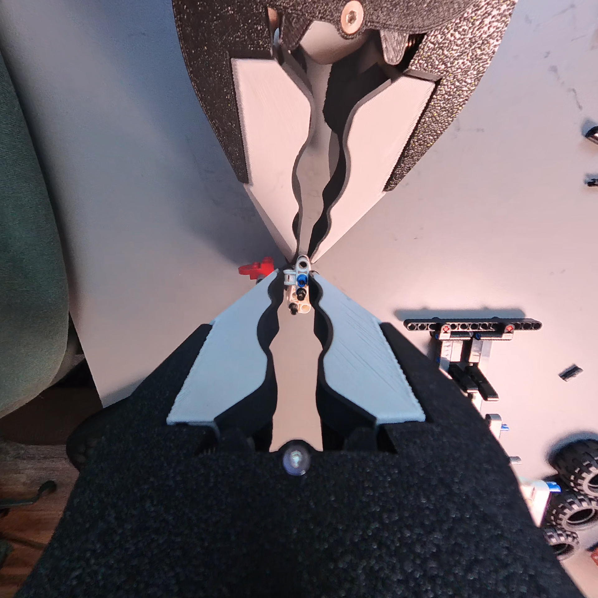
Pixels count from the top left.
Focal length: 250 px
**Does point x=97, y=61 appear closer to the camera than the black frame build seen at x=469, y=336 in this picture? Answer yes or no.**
Yes

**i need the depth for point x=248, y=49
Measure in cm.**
7.2 centimeters

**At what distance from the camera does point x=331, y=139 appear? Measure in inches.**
6.2 inches

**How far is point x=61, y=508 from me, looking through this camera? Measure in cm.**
137.7 centimeters

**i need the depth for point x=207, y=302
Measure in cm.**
20.2 centimeters

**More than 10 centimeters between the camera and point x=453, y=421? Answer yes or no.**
No

